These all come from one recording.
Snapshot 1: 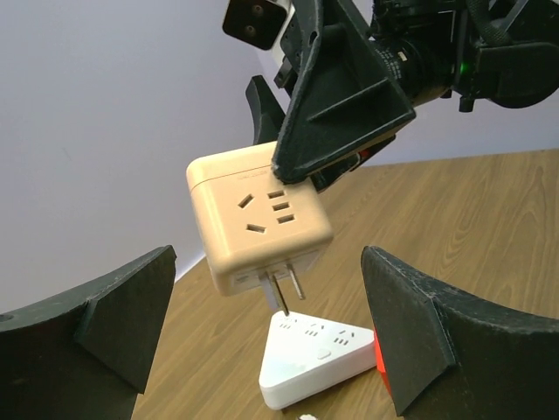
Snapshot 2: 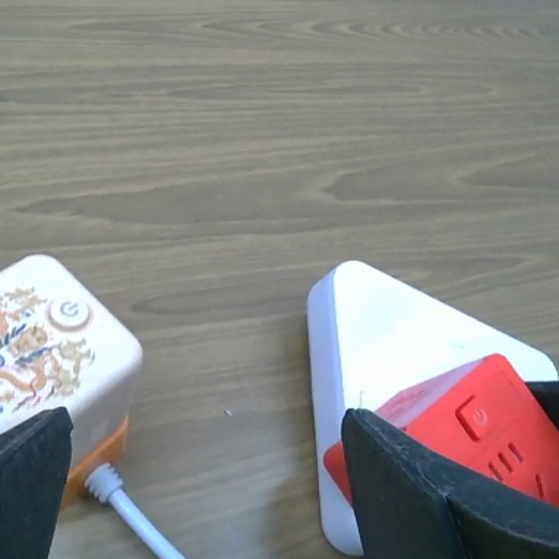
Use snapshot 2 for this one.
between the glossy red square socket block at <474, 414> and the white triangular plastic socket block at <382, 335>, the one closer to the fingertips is the glossy red square socket block.
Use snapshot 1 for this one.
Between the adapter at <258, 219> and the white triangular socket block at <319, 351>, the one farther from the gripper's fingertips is the white triangular socket block.
